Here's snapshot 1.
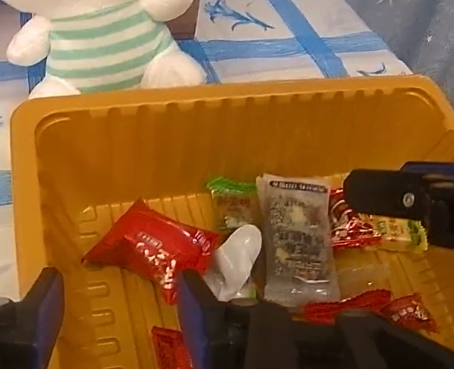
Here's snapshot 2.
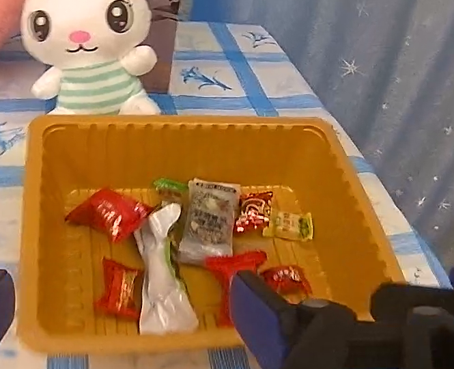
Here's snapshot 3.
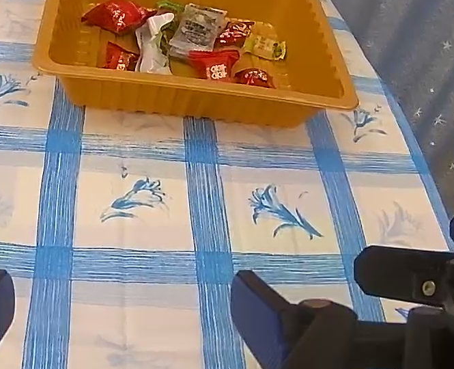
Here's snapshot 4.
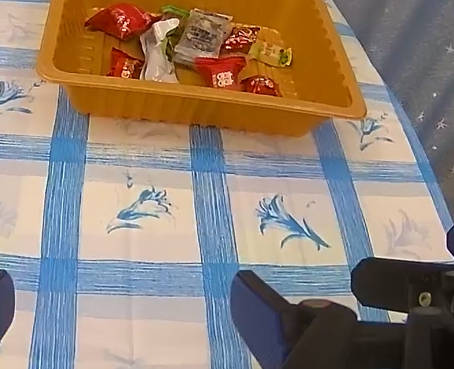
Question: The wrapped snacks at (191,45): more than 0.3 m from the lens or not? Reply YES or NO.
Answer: YES

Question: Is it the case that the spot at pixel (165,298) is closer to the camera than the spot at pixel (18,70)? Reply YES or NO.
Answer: YES

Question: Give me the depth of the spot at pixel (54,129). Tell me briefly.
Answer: Around 0.410 m.

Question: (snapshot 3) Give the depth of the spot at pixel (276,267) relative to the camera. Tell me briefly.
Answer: 0.389 m, roughly.

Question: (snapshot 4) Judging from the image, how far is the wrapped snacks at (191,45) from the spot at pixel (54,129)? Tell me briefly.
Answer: My estimate is 0.159 m.

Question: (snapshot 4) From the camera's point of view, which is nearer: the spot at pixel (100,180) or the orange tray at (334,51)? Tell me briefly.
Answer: The spot at pixel (100,180), by the look of it.

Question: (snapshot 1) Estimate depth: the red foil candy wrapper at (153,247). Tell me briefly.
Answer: Its depth is about 0.251 m.

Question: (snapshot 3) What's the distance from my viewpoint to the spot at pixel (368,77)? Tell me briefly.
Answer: Looks like 0.569 m.

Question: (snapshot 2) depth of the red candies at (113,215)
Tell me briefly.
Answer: 0.391 m from the camera.

